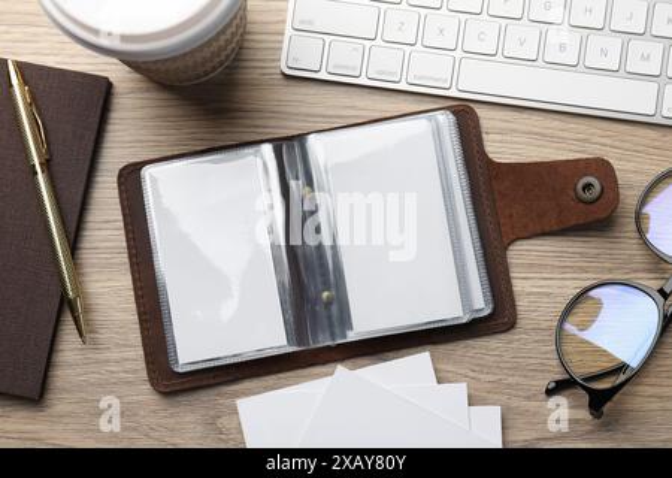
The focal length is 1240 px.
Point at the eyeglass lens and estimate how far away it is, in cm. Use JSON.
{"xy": [608, 333], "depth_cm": 57.5}
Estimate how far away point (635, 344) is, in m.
0.57
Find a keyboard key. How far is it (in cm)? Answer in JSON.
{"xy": [559, 87], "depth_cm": 56.7}
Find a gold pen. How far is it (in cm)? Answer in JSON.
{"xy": [47, 191], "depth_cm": 56.7}
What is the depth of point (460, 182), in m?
0.57
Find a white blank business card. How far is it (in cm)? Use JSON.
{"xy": [214, 256], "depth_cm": 56.7}
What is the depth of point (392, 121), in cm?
57.1
